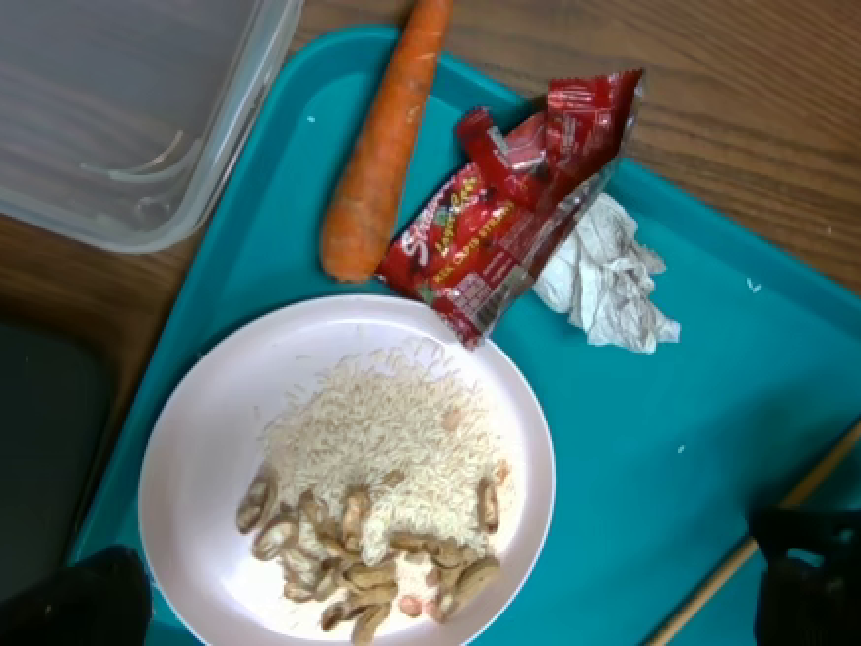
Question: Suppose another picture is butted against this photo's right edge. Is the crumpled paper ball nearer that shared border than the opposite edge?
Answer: Yes.

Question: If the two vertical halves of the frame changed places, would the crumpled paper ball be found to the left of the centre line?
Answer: Yes.

